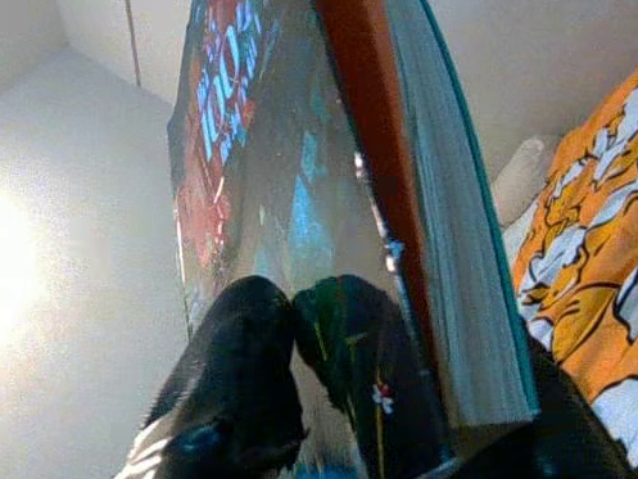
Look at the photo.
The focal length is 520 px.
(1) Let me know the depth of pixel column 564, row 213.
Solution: 40.6 in
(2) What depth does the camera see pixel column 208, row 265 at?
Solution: 7.0 in
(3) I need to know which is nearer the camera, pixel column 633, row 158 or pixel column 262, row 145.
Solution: pixel column 262, row 145
